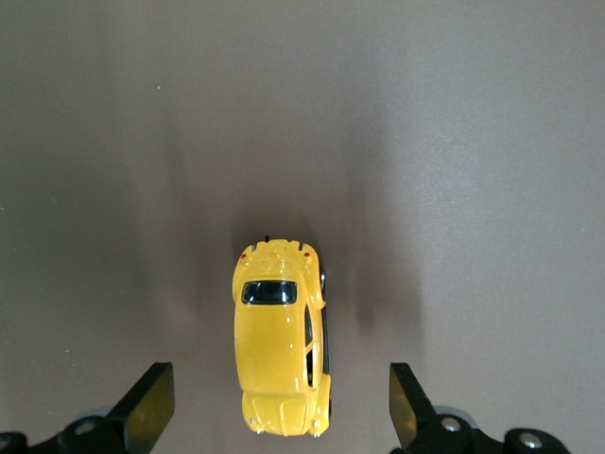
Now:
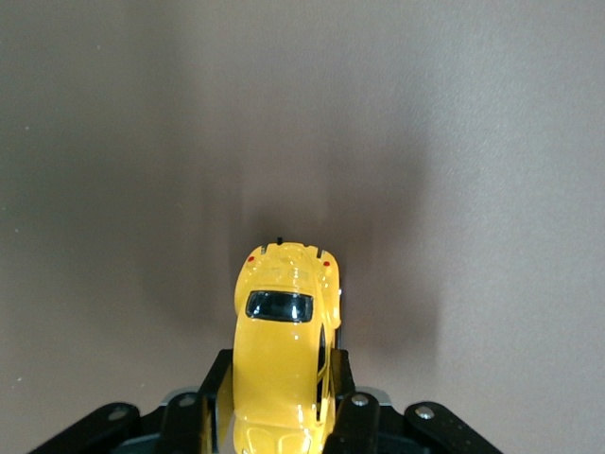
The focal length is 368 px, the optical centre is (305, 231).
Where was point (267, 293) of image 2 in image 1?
moved
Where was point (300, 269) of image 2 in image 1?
moved
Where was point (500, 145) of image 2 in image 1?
[435, 356]
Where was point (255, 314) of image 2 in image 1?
moved
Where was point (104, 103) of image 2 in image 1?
[131, 333]
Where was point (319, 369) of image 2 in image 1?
moved
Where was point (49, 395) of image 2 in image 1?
out of view
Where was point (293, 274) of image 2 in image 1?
moved
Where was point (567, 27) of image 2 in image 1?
[468, 280]
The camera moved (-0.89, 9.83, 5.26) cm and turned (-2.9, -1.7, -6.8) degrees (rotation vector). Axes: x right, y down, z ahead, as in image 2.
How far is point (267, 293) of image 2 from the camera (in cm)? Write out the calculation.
Same point in image 1: it moved, so can't triangulate
Depth by eye: about 13.7 cm
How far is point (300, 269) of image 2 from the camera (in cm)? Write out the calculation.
Same point in image 1: it moved, so can't triangulate
Depth by eye: about 14.0 cm
